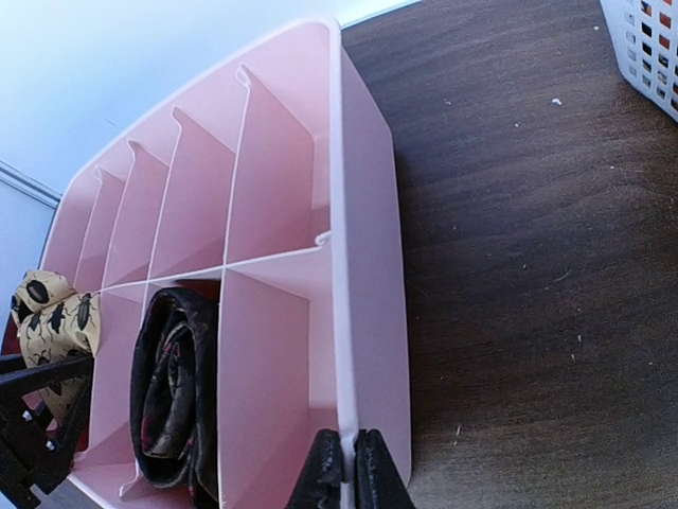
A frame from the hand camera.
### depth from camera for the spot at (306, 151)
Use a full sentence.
The distance between the lens and the spot at (306, 151) is 8.5 inches.

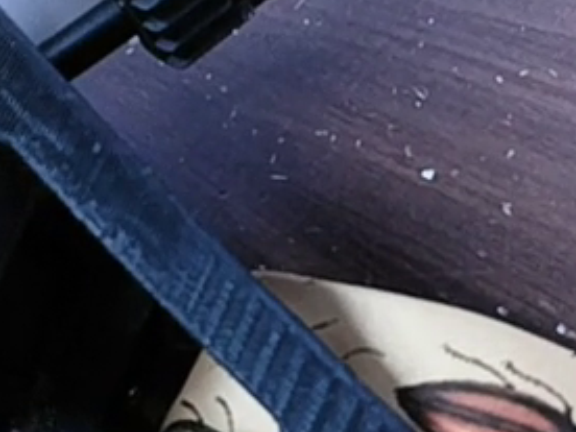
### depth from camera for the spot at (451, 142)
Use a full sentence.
The distance between the lens and the spot at (451, 142) is 6.8 inches.

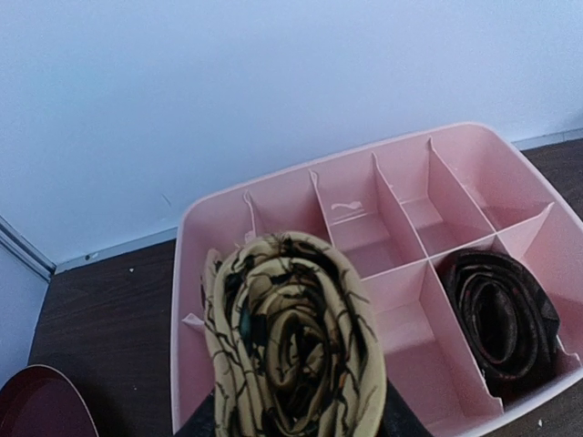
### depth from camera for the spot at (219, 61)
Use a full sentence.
The distance between the lens and the spot at (219, 61) is 10.0 inches.

